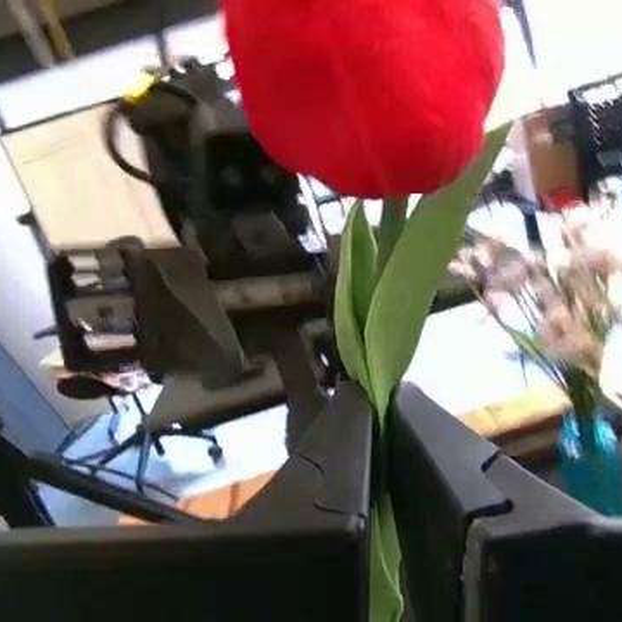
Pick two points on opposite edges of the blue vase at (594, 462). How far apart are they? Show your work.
Real span ≈ 5.5 cm
Edge pixels: (561, 467), (621, 459)
Span in the image = sqrt((621 - 561)^2 + (467 - 459)^2) = 61 px
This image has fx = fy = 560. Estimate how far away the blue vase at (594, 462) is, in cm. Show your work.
Depth = focal length * real span / span in the image = 560 * 5.5 / 61 = 50.5 cm
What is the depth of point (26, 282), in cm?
315.0
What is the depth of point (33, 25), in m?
3.015
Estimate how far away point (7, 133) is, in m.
2.801
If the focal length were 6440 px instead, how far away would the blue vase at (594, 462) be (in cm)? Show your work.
Depth = focal length * real span / span in the image = 6440 * 5.5 / 61 = 580.7 cm
